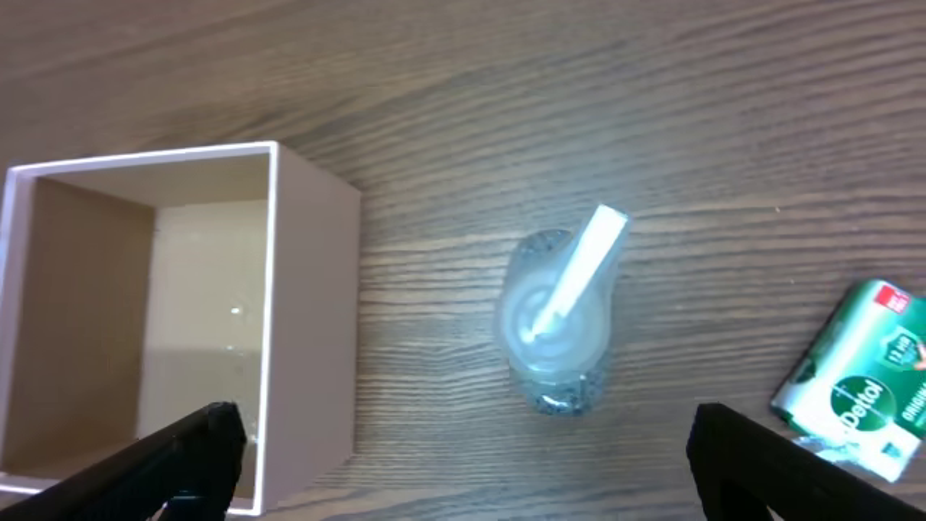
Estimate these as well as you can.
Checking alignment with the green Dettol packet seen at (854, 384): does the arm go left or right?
Right

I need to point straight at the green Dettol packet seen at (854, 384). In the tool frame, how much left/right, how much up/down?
0.199 meters right, 0.084 meters down

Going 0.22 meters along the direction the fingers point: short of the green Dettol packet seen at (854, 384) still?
No

